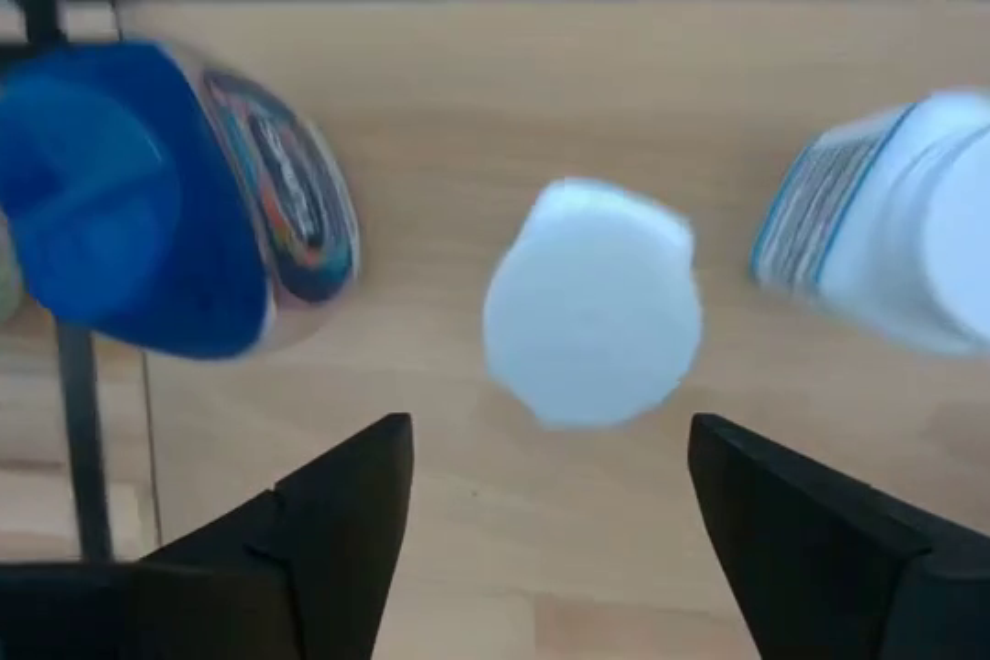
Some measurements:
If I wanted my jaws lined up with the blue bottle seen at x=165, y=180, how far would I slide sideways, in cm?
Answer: Left by 7.2 centimetres
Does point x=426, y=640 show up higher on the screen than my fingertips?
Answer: No
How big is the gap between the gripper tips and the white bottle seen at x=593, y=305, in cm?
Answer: 2.4 centimetres
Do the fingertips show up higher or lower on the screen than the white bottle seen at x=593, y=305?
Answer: Lower
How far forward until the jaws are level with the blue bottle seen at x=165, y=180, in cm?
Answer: 1.6 centimetres
